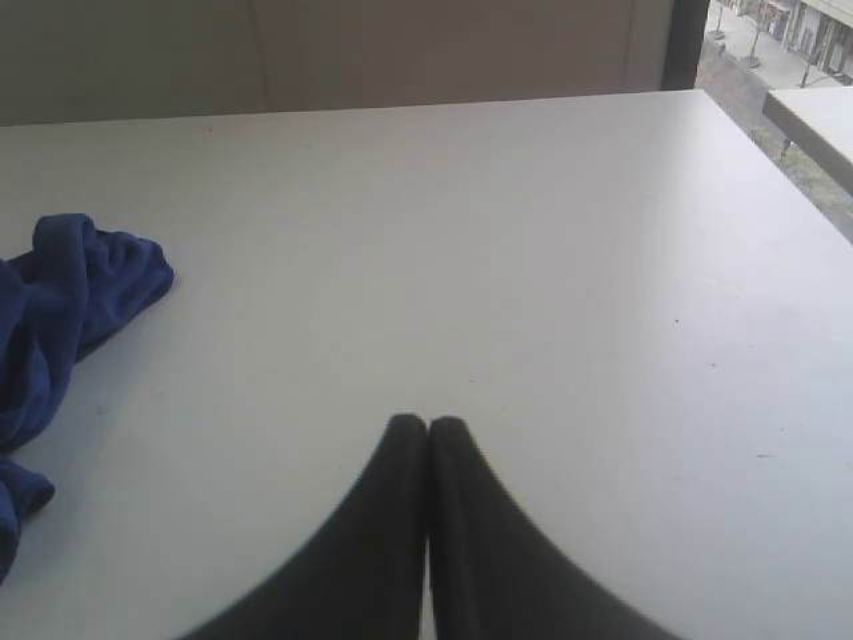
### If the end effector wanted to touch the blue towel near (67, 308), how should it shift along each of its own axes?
Left by 201 mm, down by 70 mm, forward by 253 mm

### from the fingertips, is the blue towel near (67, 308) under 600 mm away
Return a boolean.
True

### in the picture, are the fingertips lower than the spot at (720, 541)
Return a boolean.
False

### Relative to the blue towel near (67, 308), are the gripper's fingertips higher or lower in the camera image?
Lower

